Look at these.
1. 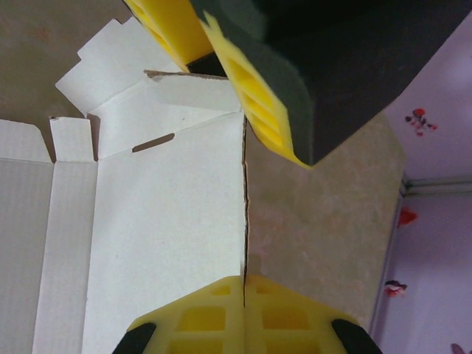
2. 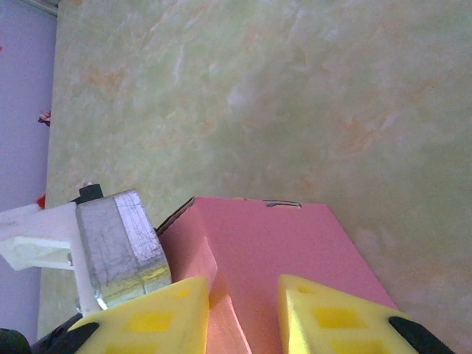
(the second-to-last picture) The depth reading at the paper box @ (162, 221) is 145 millimeters.
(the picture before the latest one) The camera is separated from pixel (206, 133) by 134 millimeters.
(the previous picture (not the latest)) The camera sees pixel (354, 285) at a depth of 448 millimeters.
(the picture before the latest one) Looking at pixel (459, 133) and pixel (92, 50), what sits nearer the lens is pixel (92, 50).
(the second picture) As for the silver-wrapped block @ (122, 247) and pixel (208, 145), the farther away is pixel (208, 145).
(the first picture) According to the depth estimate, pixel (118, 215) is 167 millimeters from the camera.
